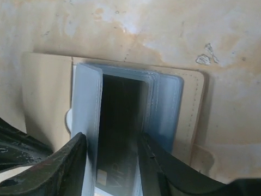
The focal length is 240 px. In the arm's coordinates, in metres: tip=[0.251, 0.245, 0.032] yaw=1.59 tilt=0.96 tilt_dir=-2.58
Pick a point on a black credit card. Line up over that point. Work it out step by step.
Black credit card: pixel (120, 109)
Where the gripper would land: (116, 137)
Gap right in the image ≈ 0.004 m
Gap up in the image ≈ 0.018 m
Image right, in the arm's axes = (cos(yaw), sin(yaw)) = (cos(1.59), sin(1.59)) = (-0.019, 1.000)
Image up, in the arm's axes = (-sin(yaw), cos(yaw)) = (-1.000, -0.019)
Move = gap right × image right + gap up × image up = 0.004 × (-0.019, 1.000) + 0.018 × (-1.000, -0.019) = (-0.018, 0.004) m
New position = tip + move = (0.251, 0.245) + (-0.018, 0.004) = (0.233, 0.249) m
Distance to move = √((-0.018)² + 0.004²) = 0.018 m
Lined up to begin with (within 0.02 m)? 0.018 < 0.02, so yes
